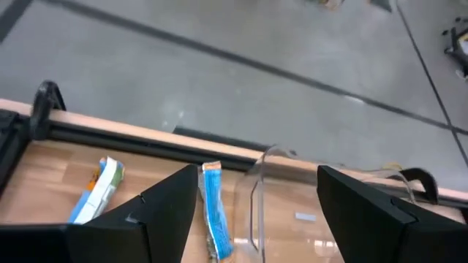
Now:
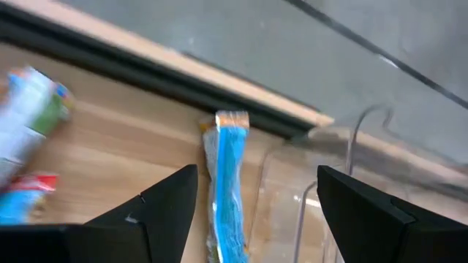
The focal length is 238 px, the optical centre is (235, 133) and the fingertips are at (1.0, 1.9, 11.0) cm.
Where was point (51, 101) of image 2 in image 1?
[117, 171]
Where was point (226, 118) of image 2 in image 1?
[208, 165]
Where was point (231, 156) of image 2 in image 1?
[213, 185]
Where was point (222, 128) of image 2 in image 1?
[206, 171]
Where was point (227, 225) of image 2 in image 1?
[216, 226]
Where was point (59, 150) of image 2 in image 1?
[119, 196]
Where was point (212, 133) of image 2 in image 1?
[201, 175]
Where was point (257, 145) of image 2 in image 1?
[230, 179]
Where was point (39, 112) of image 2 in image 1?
[114, 177]
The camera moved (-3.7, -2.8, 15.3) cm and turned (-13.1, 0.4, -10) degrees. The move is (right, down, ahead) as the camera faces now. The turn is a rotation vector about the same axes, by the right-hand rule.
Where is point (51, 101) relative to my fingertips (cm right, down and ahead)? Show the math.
Same point in image 1: (117, 171)
Lens distortion: small
With the camera's turn undone = (117, 171) rotated by (13.1, -0.4, 10) degrees = (115, 95)
Parallax in x = 115 − 51 = 64 px
Pixels from centre = 115 − 235 = -120 px
Depth = (focal length × move right − pixels from centre × move ahead) / parallax = (238 × (-3.7) − (-120) × 15.3) / 64 = (-880.6 − (-1836)) / 64 = 955.4 / 64 = 14.9 cm
Right of the camera ≈ -11.7 cm
Down from the camera ≈ -2.1 cm
Offset = (right, down, depth) − fingertips = (-11.7, -2.1, 14.9) − (1.0, 1.9, 11.0) = (-12.7, -4.0, 3.9) cm
If I closed now, would that point be between the fingertips? no
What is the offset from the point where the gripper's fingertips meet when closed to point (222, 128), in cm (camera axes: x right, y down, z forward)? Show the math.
Same point in image 1: (206, 171)
Lens distortion: small, but the shift is too small to rely on once the turn is undone
Depth ≈ 18.9 cm
Right of the camera = (x − centre x) × depth / focal length = (222 − 235) × 18.9 / 238 = -1.0 cm
Down from the camera = (y − centre y) × depth / focal length = (128 − 133) × 18.9 / 238 = -0.4 cm
Offset = (right, down, depth) − fingertips = (-1.0, -0.4, 18.9) − (1.0, 1.9, 11.0) = (-2.0, -2.3, 7.9) cm
If I closed now, would that point be between the fingertips? no
